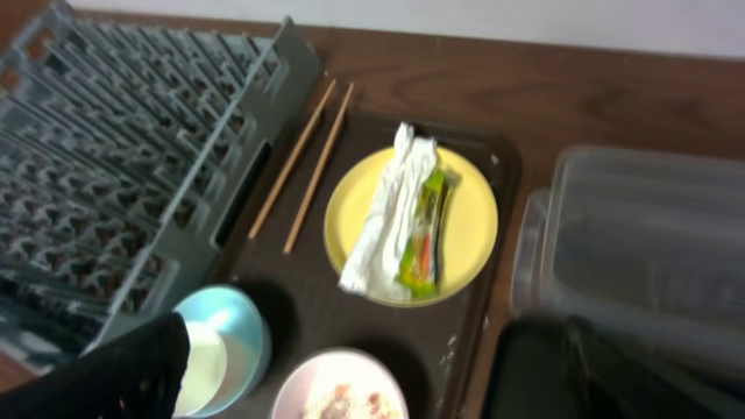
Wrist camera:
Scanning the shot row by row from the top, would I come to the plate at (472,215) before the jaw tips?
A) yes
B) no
A)
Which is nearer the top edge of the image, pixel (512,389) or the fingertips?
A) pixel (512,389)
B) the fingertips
B)
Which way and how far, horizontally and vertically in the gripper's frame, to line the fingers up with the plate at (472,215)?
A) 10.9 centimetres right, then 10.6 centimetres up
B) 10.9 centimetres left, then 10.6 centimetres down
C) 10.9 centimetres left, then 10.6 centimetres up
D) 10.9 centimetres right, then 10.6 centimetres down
D)
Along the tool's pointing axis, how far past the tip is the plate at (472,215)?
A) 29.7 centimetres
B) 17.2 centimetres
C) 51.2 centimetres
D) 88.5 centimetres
A)
